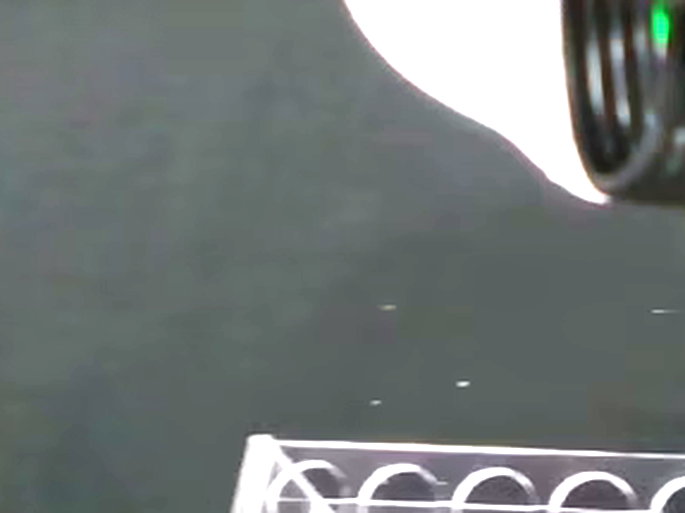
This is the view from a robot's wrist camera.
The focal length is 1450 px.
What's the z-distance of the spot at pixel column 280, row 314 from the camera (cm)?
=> 47.7
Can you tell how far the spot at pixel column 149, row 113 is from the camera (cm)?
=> 54.3
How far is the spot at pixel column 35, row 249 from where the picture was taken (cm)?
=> 52.4
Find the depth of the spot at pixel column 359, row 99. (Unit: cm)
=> 51.7
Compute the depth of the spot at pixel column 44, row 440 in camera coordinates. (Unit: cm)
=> 47.8
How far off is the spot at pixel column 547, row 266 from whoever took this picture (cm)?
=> 45.6
